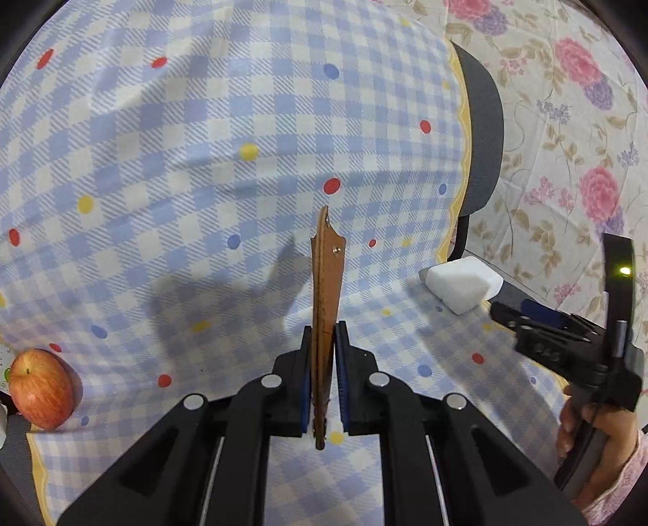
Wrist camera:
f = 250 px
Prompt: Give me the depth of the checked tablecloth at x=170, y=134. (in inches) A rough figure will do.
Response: ~4 inches

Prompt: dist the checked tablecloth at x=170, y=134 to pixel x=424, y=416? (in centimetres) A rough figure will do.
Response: ~18 centimetres

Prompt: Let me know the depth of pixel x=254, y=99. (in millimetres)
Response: ~129 millimetres

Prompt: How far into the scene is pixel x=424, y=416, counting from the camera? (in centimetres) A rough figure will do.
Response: ~6 centimetres

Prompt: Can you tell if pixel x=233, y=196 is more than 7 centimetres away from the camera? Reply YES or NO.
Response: YES

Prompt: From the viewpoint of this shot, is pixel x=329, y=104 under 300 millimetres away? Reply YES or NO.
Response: YES

